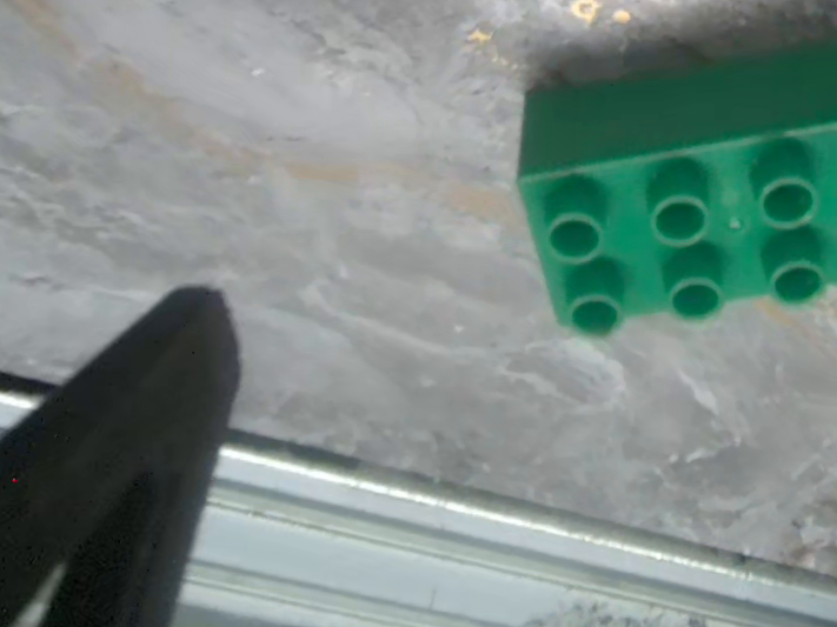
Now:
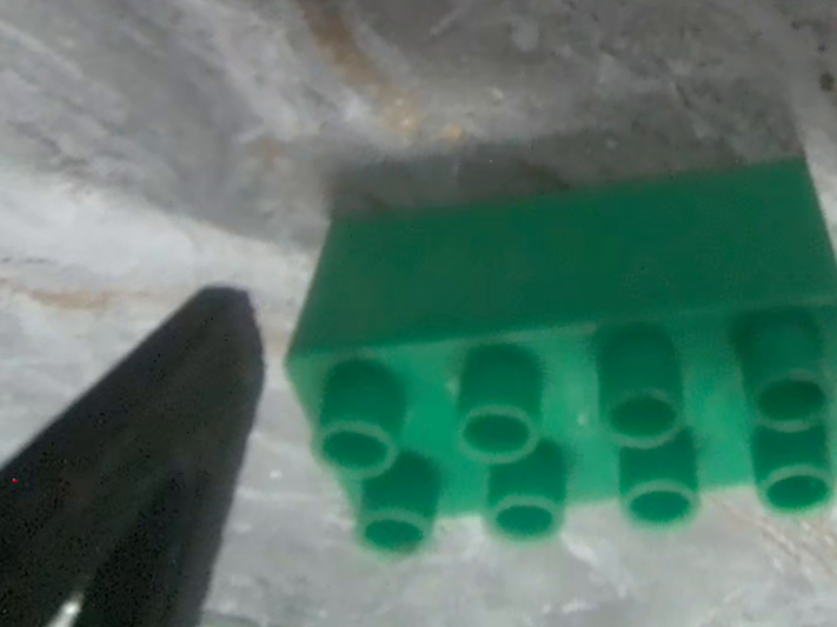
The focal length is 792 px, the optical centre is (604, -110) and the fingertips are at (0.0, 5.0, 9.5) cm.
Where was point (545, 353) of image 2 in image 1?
[711, 164]
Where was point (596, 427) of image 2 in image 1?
[746, 226]
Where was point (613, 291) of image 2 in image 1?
[759, 118]
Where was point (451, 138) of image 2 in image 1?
[621, 21]
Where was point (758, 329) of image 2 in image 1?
out of view
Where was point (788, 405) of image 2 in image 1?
out of view
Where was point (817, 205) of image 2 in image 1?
out of view
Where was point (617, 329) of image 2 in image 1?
[765, 143]
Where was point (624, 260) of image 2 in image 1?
[763, 100]
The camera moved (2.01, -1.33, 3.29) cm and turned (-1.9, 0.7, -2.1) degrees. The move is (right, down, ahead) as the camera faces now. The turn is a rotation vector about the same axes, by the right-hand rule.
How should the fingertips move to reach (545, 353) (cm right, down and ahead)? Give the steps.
Same point in image 1: (711, 164)
Lens distortion: small
Corrected for the turn = (711, 164) rotated by (1.9, -0.7, 2.1) degrees = (691, 138)
Shift in y = 138 - 353 = -215 px
Pixels from centre = 138 - (-110) = 248 px
Depth = (focal length · move down - pixels from centre · move ahead) / shift = (792 · (-1.33) - 248 · 3.29) / (-215) = (-1053.36 - 815.92) / (-215) = -1869.28 / (-215) = 8.7 cm
Right of the camera ≈ -0.6 cm
Down from the camera ≈ 4.8 cm
Offset = (right, down, depth) - fingertips = (-0.6, 4.8, 8.7) - (0.0, 5.0, 9.5) = (-0.6, -0.2, -0.8) cm
If I closed now, would that point be between the fingertips? yes
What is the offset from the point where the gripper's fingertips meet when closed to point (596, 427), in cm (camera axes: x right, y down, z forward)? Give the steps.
Same point in image 1: (746, 226)
Lens distortion: small
Corrected for the turn = (746, 226) rotated by (1.9, -0.7, 2.1) degrees = (722, 199)
Shift in y = 199 - 427 = -228 px
Pixels from centre = 199 - (-110) = 309 px
Depth = (focal length · move down - pixels from centre · move ahead) / shift = (792 · (-1.33) - 309 · 3.29) / (-228) = (-1053.36 - 1016.61) / (-228) = -2069.97 / (-228) = 9.1 cm
Right of the camera ≈ -0.1 cm
Down from the camera ≈ 5.8 cm
Offset = (right, down, depth) - fingertips = (-0.1, 5.8, 9.1) - (0.0, 5.0, 9.5) = (-0.1, 0.8, -0.4) cm
If I closed now, would that point be between the fingertips? yes
